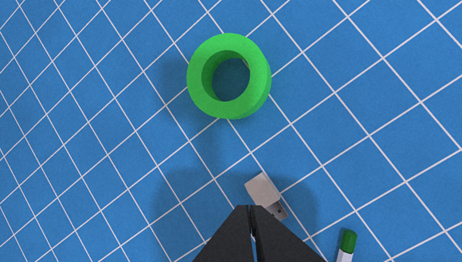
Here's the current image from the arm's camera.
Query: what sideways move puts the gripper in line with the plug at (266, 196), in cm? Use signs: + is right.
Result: +1.3
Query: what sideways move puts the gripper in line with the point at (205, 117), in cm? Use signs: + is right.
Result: -2.8
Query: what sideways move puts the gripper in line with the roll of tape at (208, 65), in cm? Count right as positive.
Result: -2.4
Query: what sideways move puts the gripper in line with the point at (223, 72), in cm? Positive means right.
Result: -1.5
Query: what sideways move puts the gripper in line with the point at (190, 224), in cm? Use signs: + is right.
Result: -3.9
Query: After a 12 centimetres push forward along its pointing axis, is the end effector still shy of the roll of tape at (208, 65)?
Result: no
